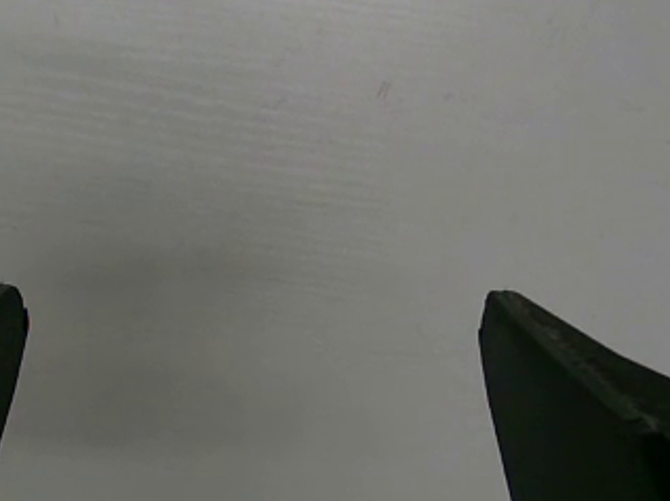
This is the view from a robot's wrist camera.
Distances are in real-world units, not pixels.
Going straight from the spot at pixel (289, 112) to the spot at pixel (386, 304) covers 9 cm.
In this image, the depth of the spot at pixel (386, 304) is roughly 34 cm.
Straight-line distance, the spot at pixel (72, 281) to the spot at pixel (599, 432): 26 cm.
